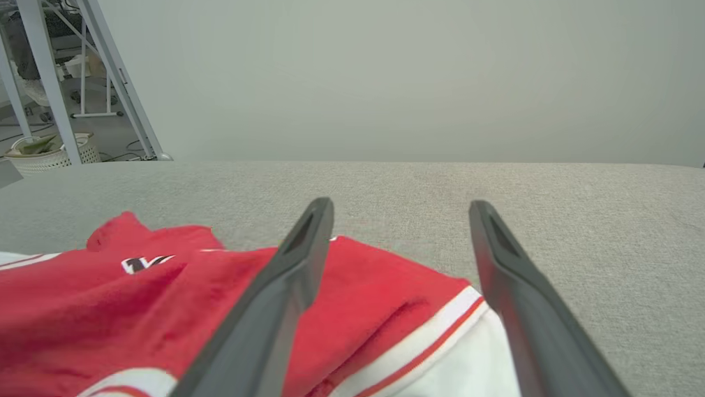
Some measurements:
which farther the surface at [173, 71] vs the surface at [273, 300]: The surface at [173, 71].
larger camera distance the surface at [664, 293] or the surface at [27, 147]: The surface at [27, 147].
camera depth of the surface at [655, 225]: 280mm.
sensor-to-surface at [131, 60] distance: 760mm.
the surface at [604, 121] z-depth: 509mm.
